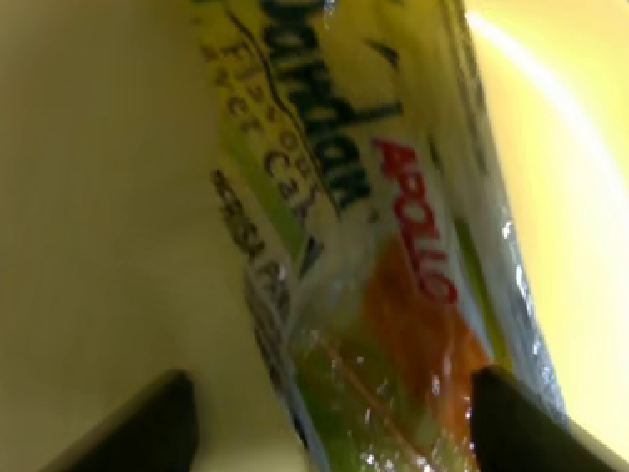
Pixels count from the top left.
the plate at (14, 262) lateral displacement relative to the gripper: 0.052 m to the left
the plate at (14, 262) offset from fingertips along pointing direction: 0.006 m
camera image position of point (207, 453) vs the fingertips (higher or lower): lower
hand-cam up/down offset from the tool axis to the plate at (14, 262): 0.024 m up
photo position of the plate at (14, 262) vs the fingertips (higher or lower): higher
